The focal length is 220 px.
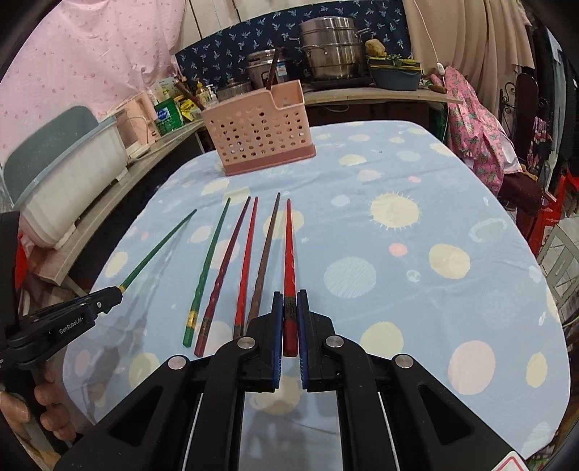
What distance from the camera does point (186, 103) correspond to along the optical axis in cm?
96.3

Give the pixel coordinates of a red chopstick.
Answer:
(289, 253)

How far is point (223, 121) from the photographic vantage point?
34.4 centimetres

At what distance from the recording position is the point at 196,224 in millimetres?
328

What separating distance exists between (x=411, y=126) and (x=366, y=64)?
65.4 centimetres

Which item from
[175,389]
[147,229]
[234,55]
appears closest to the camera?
[175,389]

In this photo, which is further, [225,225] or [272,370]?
[225,225]

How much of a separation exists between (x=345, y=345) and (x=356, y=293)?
0.409 feet

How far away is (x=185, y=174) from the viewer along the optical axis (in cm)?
50.7

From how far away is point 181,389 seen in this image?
1.97 inches

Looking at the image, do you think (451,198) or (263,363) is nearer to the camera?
(263,363)

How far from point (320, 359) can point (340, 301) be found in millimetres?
124

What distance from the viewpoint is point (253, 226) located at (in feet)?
0.934

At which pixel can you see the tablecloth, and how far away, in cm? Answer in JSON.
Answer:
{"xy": [415, 253], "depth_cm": 19.9}

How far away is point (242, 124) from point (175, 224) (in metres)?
0.208

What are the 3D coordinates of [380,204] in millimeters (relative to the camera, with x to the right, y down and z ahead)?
(111, -49, 260)

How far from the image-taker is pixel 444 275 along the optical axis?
173mm

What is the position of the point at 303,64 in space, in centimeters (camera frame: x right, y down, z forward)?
(7.3, -104.7, 100.7)

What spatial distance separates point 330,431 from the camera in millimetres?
113
